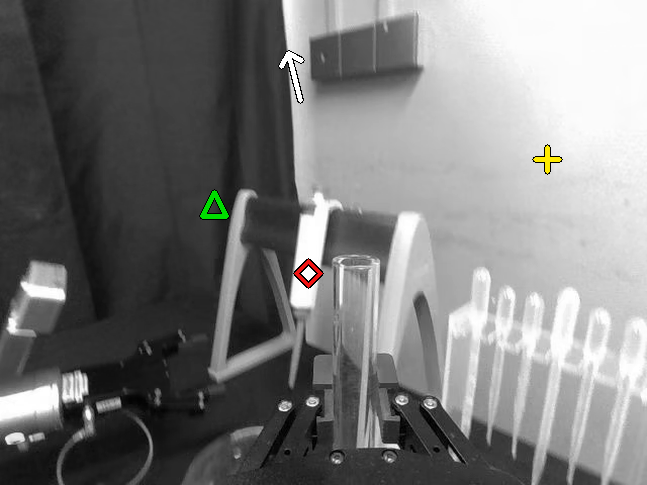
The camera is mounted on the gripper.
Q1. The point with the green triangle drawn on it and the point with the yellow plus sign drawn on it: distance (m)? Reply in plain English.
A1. The 3D distance between the point with the green triangle drawn on it and the point with the yellow plus sign drawn on it comes to 0.670 metres.

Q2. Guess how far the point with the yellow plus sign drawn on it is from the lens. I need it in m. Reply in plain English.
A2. The point with the yellow plus sign drawn on it lies at roughly 0.641 metres from the camera.

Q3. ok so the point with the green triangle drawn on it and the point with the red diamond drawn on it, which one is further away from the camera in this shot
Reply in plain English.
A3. As for the point with the green triangle drawn on it and the point with the red diamond drawn on it, the farther away is the point with the green triangle drawn on it.

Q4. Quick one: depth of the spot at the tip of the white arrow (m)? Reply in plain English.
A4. The spot at the tip of the white arrow sits 0.943 metres from the camera.

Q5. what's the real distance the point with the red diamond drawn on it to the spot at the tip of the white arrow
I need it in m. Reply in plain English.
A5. The real-world distance between the point with the red diamond drawn on it and the spot at the tip of the white arrow is approximately 0.703 metres.

